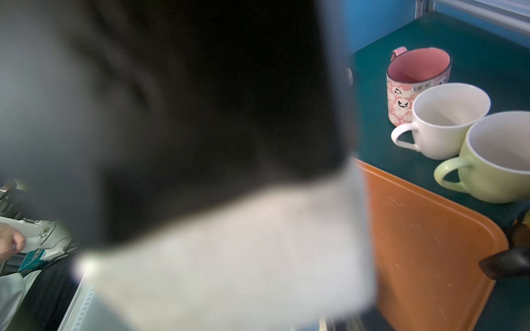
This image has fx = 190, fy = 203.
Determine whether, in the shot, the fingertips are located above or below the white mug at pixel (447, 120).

The fingertips appear below the white mug at pixel (447, 120) in the shot.

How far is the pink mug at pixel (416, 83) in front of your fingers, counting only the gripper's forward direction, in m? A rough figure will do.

About 0.24 m.

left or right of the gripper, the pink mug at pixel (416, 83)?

I'd say right.

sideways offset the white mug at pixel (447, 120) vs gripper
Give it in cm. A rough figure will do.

Roughly 29 cm right for the white mug at pixel (447, 120).

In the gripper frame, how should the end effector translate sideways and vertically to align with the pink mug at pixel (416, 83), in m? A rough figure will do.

The sideways and vertical offset from the gripper's axis to the pink mug at pixel (416, 83) is 0.24 m right and 0.04 m up.

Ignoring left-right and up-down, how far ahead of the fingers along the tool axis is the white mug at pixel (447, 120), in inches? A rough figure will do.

9 in more.

